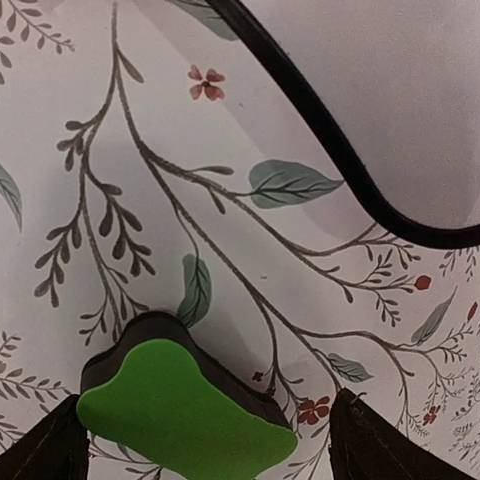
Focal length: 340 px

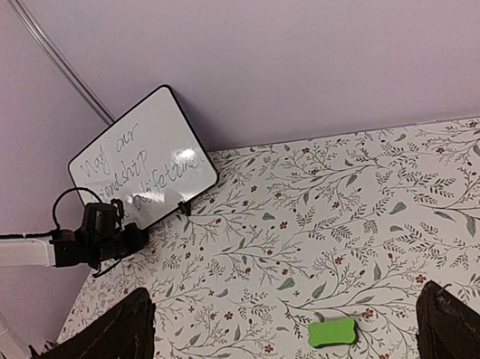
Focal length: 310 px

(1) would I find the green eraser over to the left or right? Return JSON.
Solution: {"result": "right"}
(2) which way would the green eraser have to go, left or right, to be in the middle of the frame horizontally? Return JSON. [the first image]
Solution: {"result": "right"}
